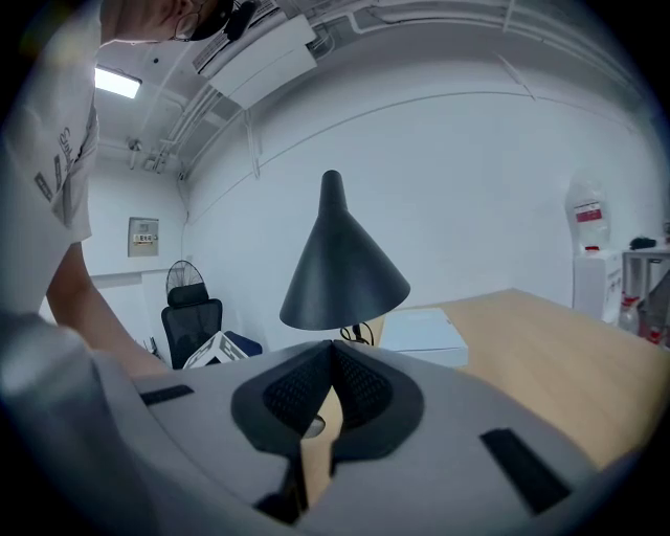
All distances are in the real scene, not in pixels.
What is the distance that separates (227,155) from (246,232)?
1161mm

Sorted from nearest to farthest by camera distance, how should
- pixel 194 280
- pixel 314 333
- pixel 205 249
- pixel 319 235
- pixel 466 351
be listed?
1. pixel 319 235
2. pixel 466 351
3. pixel 314 333
4. pixel 194 280
5. pixel 205 249

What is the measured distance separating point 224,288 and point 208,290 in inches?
18.03

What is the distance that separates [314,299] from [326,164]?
117.5 centimetres

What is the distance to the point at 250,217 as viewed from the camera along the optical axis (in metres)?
1.34

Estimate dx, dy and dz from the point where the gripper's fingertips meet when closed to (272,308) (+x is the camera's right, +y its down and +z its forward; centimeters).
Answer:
(-53.6, 32.9, 119.4)

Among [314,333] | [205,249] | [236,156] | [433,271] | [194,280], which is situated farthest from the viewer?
[205,249]

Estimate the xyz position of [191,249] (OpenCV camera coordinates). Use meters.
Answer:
(-2.246, -0.235, 1.952)

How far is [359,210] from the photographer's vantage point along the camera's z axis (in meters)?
0.96

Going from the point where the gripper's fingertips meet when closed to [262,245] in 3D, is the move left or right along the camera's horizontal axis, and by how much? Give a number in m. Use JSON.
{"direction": "left", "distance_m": 0.626}

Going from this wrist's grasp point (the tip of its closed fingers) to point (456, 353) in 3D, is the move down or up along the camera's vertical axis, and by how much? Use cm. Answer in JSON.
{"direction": "down", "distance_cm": 16.9}

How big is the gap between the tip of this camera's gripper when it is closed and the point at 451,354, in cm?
40.3

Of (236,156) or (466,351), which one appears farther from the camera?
(236,156)

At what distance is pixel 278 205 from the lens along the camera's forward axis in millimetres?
1204

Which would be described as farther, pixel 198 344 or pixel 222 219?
pixel 222 219

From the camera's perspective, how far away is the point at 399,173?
2.781 feet

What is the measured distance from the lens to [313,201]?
1084 millimetres

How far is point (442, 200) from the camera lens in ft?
2.52

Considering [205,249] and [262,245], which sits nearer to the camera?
[262,245]

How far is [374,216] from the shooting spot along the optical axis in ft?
3.05

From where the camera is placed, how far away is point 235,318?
1.55m

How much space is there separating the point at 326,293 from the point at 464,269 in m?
0.96

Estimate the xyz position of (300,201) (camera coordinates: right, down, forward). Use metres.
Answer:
(-0.254, -0.476, 1.124)

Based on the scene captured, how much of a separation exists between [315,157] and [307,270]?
48.67 inches

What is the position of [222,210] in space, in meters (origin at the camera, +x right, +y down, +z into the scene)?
(-1.292, -0.620, 1.538)

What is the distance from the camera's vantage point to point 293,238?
1165 mm

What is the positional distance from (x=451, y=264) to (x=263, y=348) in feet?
5.71
